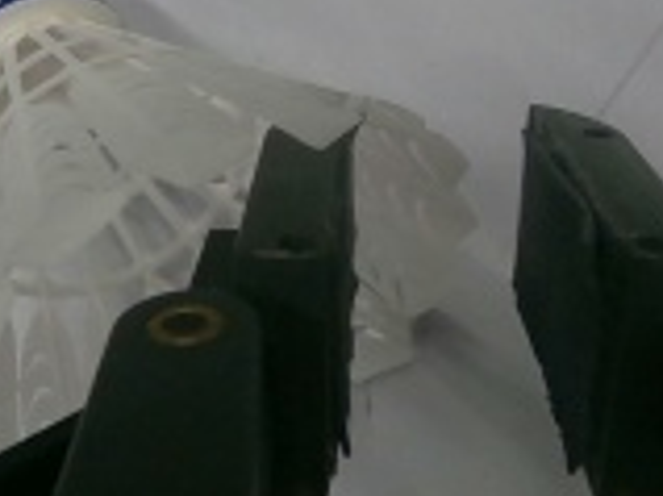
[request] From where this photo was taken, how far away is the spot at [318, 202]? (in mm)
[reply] 83 mm.
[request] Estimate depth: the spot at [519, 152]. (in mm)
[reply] 130 mm.
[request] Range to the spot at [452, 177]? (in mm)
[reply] 109 mm.
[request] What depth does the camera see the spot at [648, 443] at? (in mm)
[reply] 77 mm.
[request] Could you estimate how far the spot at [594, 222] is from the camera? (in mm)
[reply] 80 mm.
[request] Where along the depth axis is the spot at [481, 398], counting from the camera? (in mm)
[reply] 124 mm.
